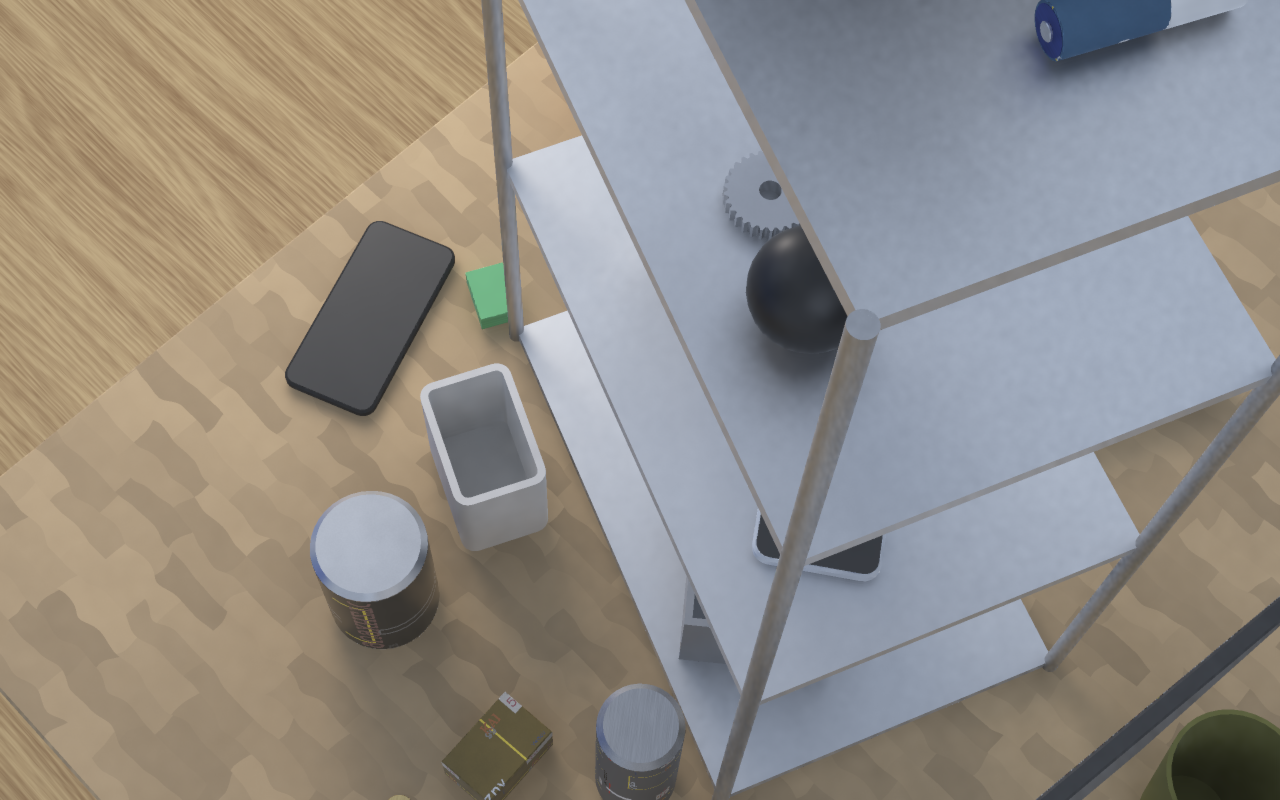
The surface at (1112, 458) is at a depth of 1.33 metres.
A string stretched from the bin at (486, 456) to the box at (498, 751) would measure 0.22 metres.
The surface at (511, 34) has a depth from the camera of 2.49 metres.
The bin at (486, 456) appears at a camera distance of 1.31 metres.
